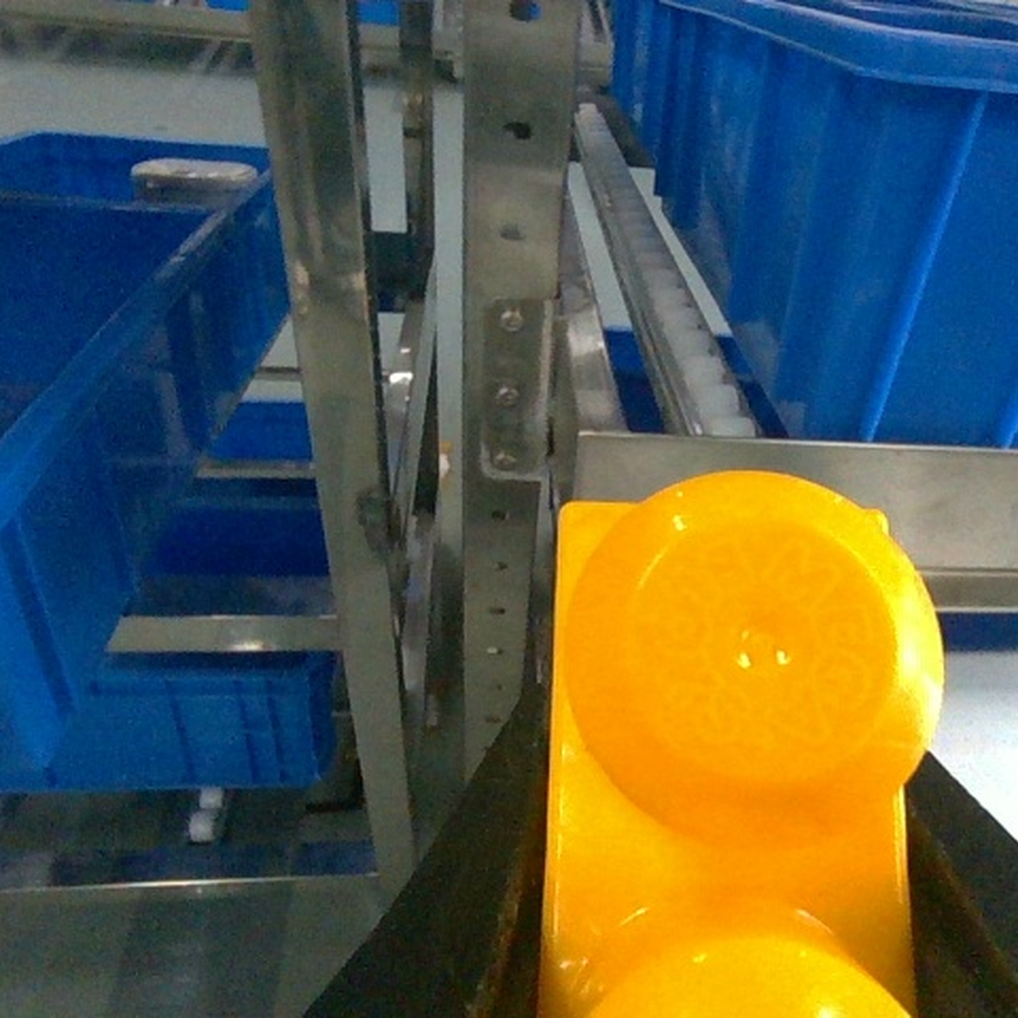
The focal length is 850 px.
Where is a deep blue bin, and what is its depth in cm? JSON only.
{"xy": [41, 425], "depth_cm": 40.9}
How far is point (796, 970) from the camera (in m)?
0.061
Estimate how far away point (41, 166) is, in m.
1.025
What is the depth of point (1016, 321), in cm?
34.6
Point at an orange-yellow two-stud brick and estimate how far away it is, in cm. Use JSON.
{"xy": [749, 660], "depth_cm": 6.4}
